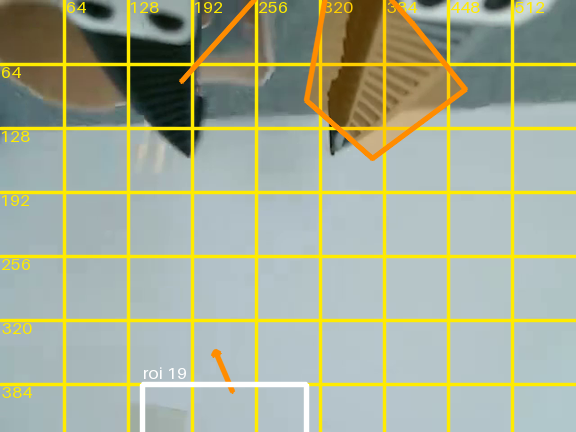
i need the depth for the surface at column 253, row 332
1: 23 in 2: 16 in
2
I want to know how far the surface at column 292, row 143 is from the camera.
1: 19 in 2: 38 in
1
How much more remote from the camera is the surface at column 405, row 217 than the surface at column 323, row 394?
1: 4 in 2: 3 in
2
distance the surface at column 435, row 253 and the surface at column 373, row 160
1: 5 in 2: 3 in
1
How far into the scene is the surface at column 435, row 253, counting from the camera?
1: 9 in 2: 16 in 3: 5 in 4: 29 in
2
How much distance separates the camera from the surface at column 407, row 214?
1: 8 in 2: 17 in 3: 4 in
2
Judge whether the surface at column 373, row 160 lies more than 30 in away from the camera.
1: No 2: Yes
1
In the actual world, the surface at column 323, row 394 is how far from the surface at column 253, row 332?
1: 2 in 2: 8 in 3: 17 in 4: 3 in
4
